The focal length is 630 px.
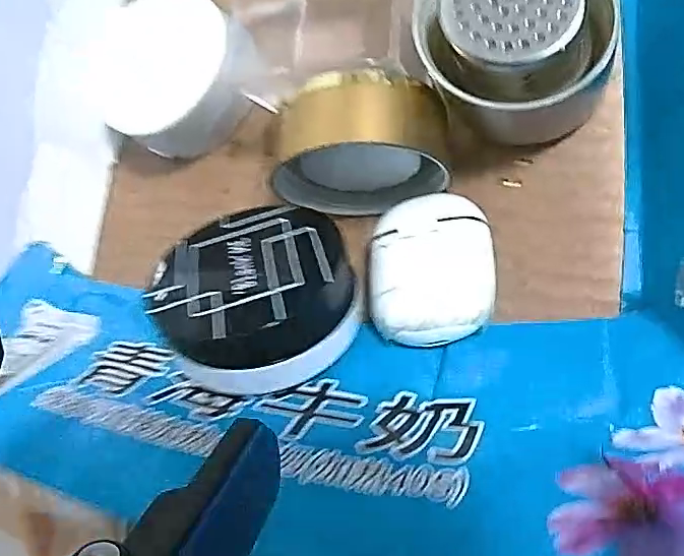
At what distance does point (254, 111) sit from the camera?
265 millimetres

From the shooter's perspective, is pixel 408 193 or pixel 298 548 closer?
pixel 298 548

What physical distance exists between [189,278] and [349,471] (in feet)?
0.296

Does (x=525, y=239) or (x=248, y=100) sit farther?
(x=248, y=100)

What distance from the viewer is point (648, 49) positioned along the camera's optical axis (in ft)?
0.664

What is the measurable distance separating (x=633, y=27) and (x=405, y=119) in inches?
4.08

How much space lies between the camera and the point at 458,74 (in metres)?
0.187

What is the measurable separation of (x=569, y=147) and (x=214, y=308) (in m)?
0.139

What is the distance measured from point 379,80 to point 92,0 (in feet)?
0.541

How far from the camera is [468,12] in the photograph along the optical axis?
179 millimetres

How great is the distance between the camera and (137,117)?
0.238 metres

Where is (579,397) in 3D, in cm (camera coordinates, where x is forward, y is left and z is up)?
(17.8, -7.1, -3.7)

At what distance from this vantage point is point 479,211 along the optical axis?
21.2 centimetres

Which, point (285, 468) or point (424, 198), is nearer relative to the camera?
point (285, 468)

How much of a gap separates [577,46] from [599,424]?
4.48 inches

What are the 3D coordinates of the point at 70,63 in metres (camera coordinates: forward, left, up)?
(0.266, 0.134, 0.098)

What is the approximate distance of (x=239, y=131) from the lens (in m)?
0.266

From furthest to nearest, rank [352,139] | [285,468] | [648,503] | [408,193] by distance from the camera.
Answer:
[408,193]
[352,139]
[285,468]
[648,503]

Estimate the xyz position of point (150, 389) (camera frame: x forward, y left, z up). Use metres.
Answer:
(0.203, 0.066, -0.037)

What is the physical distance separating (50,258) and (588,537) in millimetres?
253

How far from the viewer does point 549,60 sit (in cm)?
17.0

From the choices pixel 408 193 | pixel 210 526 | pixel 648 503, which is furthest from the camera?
pixel 408 193

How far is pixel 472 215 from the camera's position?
210mm
